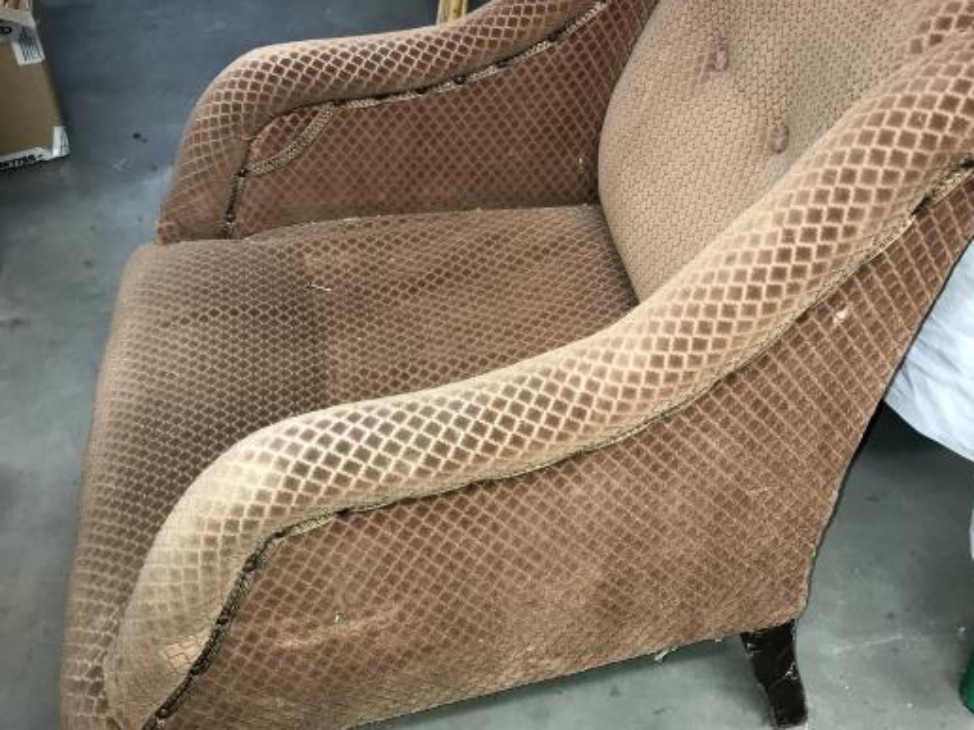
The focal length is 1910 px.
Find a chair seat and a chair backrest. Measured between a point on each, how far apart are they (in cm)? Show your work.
Chair seat: pixel (310, 349), depth ≈ 171.4 cm
Chair backrest: pixel (799, 21), depth ≈ 159.8 cm
Offset in the image plane ≈ 50.3 cm
Depth offset = 171.4 − 159.8 = 11.6 cm
Distance = √(offset in the image plane² + depth offset²) = √(50.3² + 11.6²) = 51.6 cm
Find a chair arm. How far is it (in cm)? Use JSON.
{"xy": [414, 74], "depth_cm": 181.7}
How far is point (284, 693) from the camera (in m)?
1.530
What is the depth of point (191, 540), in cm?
142.3
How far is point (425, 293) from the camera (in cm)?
177.7
